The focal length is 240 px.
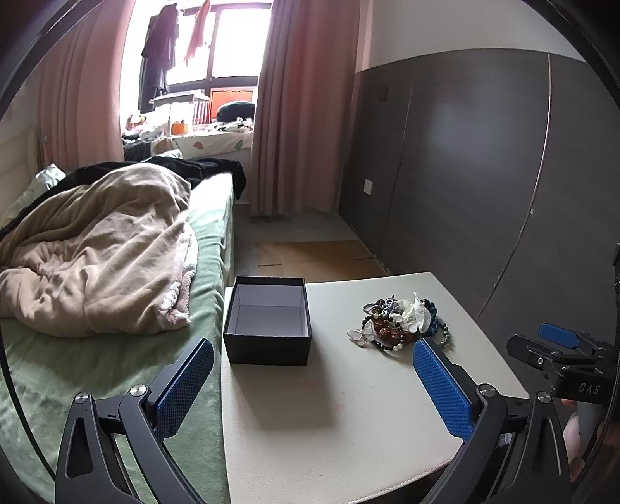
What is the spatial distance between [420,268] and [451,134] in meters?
0.614

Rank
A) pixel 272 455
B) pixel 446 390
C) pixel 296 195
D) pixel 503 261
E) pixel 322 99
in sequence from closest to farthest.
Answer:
pixel 446 390
pixel 272 455
pixel 503 261
pixel 322 99
pixel 296 195

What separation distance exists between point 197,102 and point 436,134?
2.114 meters

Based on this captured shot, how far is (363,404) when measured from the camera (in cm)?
25.2

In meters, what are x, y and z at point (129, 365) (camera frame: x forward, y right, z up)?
(0.240, -0.255, -0.134)

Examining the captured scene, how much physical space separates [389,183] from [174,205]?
3.460 feet

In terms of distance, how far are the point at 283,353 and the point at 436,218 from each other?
0.878 metres

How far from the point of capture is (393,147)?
109.1 centimetres

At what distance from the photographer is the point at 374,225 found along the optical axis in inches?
54.25

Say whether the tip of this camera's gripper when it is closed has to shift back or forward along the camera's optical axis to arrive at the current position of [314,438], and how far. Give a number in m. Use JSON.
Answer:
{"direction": "forward", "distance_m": 0.082}

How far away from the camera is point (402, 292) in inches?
17.35

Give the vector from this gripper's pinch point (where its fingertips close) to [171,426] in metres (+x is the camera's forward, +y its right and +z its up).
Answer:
(-0.072, -0.049, -0.020)

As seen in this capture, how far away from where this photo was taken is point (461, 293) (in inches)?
30.55

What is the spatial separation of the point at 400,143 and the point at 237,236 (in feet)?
3.672

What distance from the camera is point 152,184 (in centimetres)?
49.8

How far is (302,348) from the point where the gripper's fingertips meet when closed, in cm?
15.4

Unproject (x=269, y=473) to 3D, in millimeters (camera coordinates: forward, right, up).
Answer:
(172, -42, -205)

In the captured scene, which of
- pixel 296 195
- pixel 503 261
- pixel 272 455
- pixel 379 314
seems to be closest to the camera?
pixel 272 455

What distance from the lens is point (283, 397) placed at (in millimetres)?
252

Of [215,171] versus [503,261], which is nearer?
[503,261]

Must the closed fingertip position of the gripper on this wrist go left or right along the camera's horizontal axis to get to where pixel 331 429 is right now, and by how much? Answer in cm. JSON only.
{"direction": "right", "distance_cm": 2.3}

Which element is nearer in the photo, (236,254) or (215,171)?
(215,171)

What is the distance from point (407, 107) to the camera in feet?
2.995

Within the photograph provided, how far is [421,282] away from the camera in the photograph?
1.542 ft

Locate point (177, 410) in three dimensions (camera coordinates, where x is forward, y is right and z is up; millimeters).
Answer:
(65, -49, -51)

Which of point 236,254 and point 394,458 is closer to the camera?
point 394,458

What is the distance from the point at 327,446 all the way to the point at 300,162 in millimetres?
1625
